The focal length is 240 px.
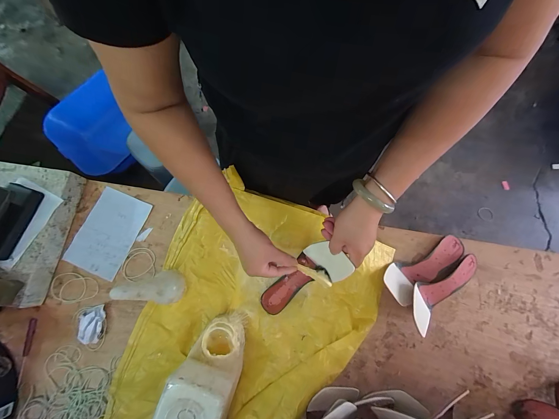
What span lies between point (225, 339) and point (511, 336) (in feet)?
1.97

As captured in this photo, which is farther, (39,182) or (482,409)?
(39,182)

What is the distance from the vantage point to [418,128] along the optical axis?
30.8cm

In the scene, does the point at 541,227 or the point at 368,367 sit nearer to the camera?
the point at 368,367

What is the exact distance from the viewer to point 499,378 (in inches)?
19.46

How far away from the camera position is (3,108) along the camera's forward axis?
1302 mm

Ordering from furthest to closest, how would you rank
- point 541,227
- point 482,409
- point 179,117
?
1. point 541,227
2. point 482,409
3. point 179,117

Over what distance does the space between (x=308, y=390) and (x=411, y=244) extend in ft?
1.23

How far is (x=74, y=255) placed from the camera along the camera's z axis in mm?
566

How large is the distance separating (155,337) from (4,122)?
1679mm

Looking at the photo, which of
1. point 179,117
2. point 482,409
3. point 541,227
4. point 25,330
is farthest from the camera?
point 541,227

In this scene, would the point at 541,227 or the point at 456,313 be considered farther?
the point at 541,227

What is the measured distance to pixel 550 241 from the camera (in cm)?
123.5

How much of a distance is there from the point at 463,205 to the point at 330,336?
4.127 ft

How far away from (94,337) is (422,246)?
2.431 feet

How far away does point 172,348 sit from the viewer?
49.9 cm

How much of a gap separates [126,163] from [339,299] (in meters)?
1.34

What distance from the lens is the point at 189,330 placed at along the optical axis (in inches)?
20.23

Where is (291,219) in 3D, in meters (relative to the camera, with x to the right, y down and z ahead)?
(0.027, 0.023, 0.547)

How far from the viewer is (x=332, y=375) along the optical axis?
47.1 cm

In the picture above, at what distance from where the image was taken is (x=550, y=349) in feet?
1.66

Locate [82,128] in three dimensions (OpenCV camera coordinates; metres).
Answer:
(-1.020, -0.420, 1.258)

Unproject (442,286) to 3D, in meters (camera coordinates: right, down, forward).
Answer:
(0.352, 0.167, 0.526)
